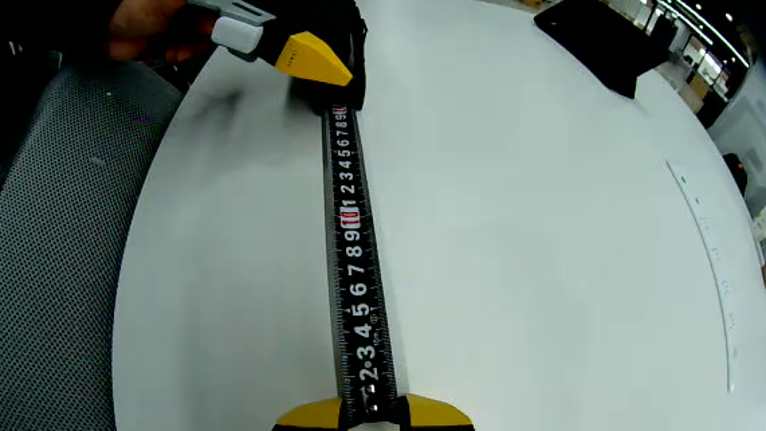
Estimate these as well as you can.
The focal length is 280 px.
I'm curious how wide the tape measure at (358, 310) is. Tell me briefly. 23 mm or so.
